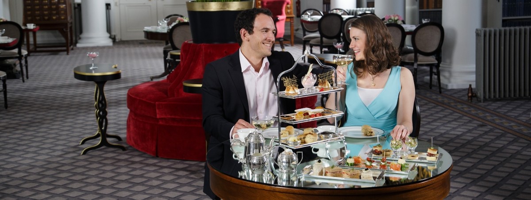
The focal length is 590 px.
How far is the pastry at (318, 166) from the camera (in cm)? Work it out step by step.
Edges: (318, 159), (318, 175)
Real span ~ 5.7 cm
Span in pixels = 175 - 159 = 16 px
Distance from the camera = focal length * real span / span in pixels = 590 * 5.7 / 16 = 210.2 cm
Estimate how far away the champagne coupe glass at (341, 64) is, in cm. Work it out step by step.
Edges: (342, 54), (342, 84)
Real span ~ 12.7 cm
Span in pixels = 84 - 54 = 30 px
Distance from the camera = focal length * real span / span in pixels = 590 * 12.7 / 30 = 249.8 cm
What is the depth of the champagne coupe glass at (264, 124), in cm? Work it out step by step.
Edges: (251, 121), (275, 121)
Real span ~ 9.5 cm
Span in pixels = 275 - 251 = 24 px
Distance from the camera = focal length * real span / span in pixels = 590 * 9.5 / 24 = 233.5 cm
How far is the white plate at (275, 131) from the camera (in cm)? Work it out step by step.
Edges: (263, 135), (302, 130)
Real span ~ 17.6 cm
Span in pixels = sqrt((302 - 263)**2 + (135 - 130)**2) = 39 px
Distance from the camera = focal length * real span / span in pixels = 590 * 17.6 / 39 = 266.3 cm
